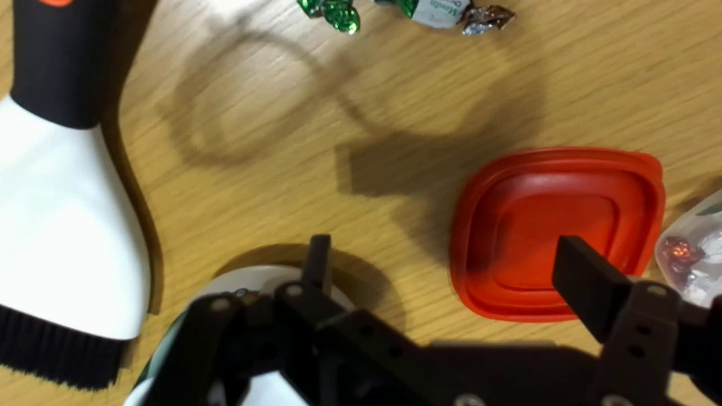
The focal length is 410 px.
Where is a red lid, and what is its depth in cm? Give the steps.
Position in the image: (547, 193)
Edge pixels: (451, 234), (657, 234)
Size in pixels = 657 - 451 = 206 px
Physical size ≈ 11.7 cm
Depth = focal length * physical size / size in pixels = 410 * 11.7 / 206 = 23.3 cm
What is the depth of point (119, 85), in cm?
19.9
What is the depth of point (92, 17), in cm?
15.7
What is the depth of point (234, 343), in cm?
9.8
